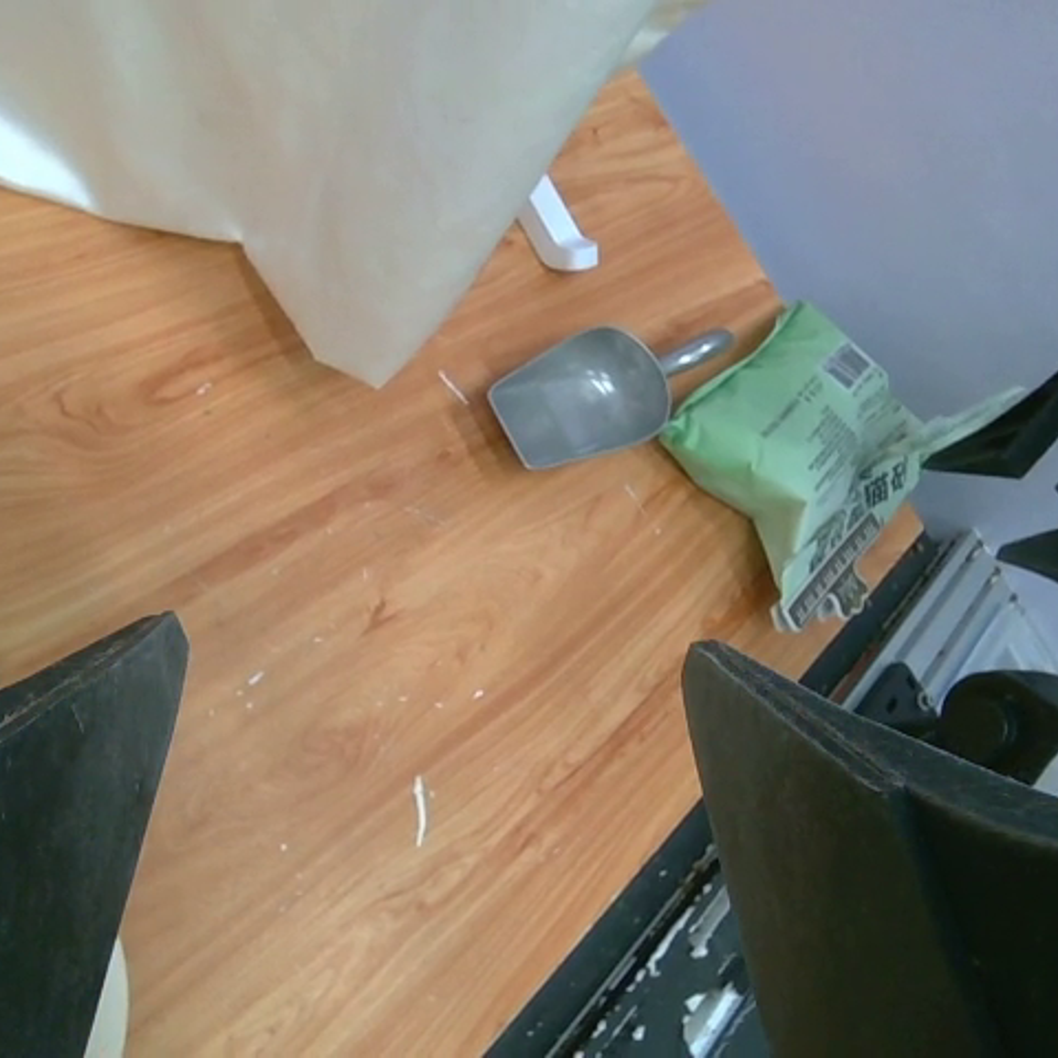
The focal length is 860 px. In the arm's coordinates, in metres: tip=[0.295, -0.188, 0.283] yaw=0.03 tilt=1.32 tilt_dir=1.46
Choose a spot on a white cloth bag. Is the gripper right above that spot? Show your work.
White cloth bag: pixel (364, 142)
Spot straight below the gripper: (139, 797)
Error right in the image ≈ 0.023 m
Error up in the image ≈ 0.244 m
Image right, in the arm's axes = (cos(yaw), sin(yaw)) = (cos(0.03), sin(0.03)) = (1.000, 0.030)
Image up, in the arm's axes = (-sin(yaw), cos(yaw)) = (-0.030, 1.000)
Move = error right * image right + error up * image up = 0.023 * (1.000, 0.030) + 0.244 * (-0.030, 1.000) = (0.016, 0.245) m
Goal = tip + move = (0.295, -0.188) + (0.016, 0.245) = (0.311, 0.057) m
Length of the move = sqrt(0.016^2 + 0.245^2) = 0.246 m
Lined up (within 0.02 m)? 0.246 >= 0.02, so no
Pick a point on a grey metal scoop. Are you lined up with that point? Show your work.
Grey metal scoop: pixel (594, 395)
Spot straight below the gripper: (139, 797)
Error right in the image ≈ 0.235 m
Error up in the image ≈ 0.260 m
Image right, in the arm's axes = (cos(yaw), sin(yaw)) = (cos(0.03), sin(0.03)) = (1.000, 0.030)
Image up, in the arm's axes = (-sin(yaw), cos(yaw)) = (-0.030, 1.000)
Move = error right * image right + error up * image up = 0.235 * (1.000, 0.030) + 0.260 * (-0.030, 1.000) = (0.227, 0.267) m
Goal = tip + move = (0.295, -0.188) + (0.227, 0.267) = (0.522, 0.079) m
Length of the move = sqrt(0.227^2 + 0.267^2) = 0.350 m
Lined up (within 0.02 m)? 0.350 >= 0.02, so no
